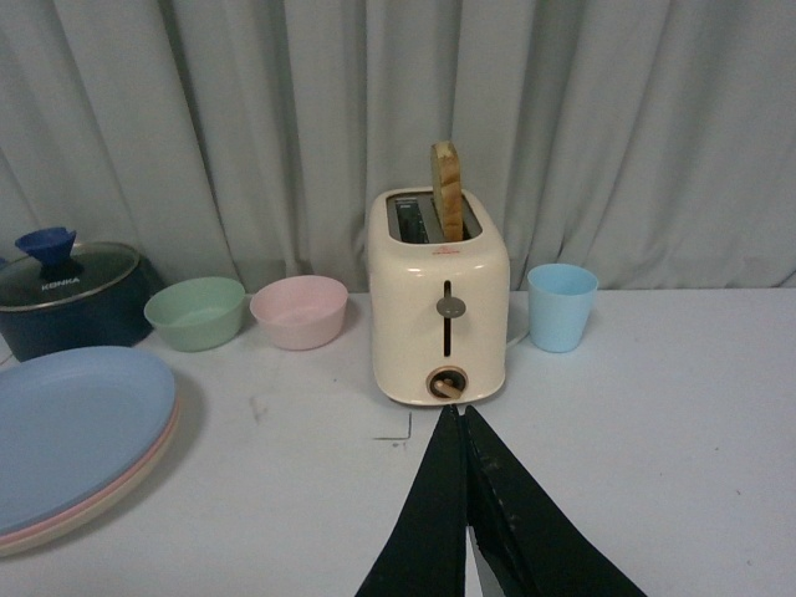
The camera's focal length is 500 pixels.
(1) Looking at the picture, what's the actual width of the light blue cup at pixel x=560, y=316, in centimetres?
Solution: 6.4 centimetres.
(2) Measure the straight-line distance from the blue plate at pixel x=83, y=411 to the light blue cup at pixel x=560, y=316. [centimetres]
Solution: 50.5 centimetres.
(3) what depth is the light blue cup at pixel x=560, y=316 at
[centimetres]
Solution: 53.8 centimetres.
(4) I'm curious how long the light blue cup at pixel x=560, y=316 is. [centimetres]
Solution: 10.3 centimetres.
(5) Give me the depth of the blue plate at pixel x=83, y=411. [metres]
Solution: 0.497 metres.
